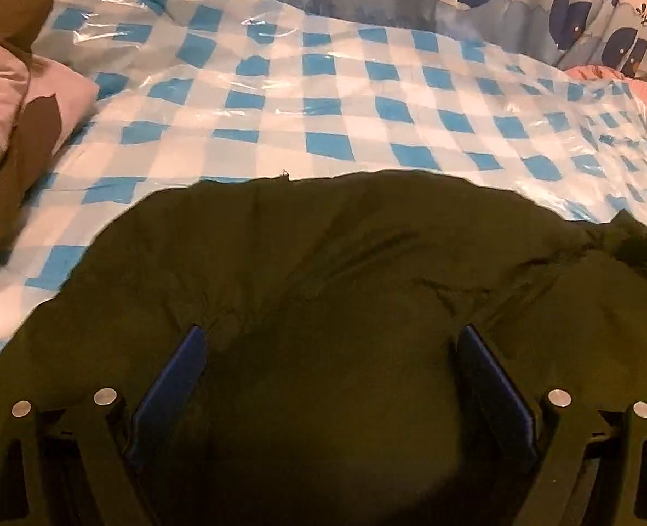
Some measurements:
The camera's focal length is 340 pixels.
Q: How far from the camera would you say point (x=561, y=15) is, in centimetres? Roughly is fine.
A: 59
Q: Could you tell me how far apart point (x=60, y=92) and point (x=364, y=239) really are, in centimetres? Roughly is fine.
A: 38
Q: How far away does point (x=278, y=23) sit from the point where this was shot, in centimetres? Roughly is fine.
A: 53
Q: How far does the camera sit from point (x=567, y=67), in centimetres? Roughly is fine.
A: 79
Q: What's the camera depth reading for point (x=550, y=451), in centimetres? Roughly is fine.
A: 5
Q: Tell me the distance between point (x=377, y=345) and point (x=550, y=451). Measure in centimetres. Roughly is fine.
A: 8
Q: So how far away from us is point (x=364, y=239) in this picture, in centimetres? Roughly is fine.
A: 16
